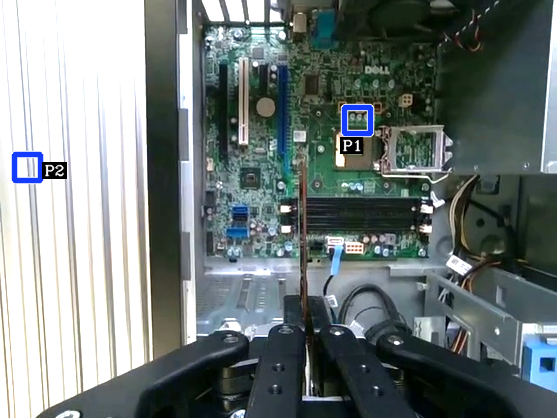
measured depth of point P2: 386 mm
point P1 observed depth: 364 mm
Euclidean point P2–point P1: 372 mm
